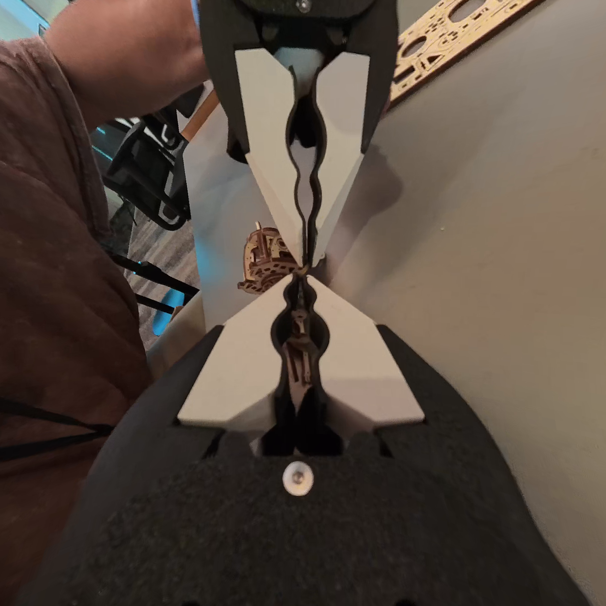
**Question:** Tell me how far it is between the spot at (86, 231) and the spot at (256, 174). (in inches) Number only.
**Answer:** 12.0

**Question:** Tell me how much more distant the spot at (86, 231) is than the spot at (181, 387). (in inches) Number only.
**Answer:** 9.5

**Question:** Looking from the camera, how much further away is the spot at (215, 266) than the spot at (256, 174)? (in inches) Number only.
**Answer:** 6.6

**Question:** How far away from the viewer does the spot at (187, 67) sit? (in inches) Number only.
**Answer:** 9.6

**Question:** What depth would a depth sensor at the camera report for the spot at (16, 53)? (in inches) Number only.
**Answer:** 9.8

